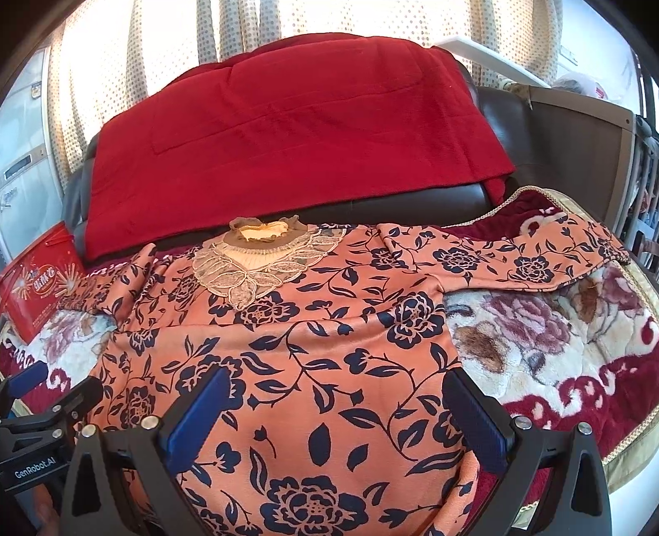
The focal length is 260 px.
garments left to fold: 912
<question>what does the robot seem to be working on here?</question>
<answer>It seems to be handling or folding clothing laid out in front of it.</answer>
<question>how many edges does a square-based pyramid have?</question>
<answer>8 edges</answer>
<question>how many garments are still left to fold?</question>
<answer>912 garments</answer>
<question>Give the depth of point (337, 279) relative to the camera. (in inches) A rough figure will do. Leave out the unit.</question>
<answer>11</answer>
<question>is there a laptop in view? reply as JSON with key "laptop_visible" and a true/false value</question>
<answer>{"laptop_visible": false}</answer>
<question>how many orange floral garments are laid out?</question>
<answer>There is one orange floral garment.</answer>
<question>How far into the scene is the red quilted blanket at (288, 136), counting from the camera (inches)? A rough figure will do. Leave out the unit.</question>
<answer>20</answer>
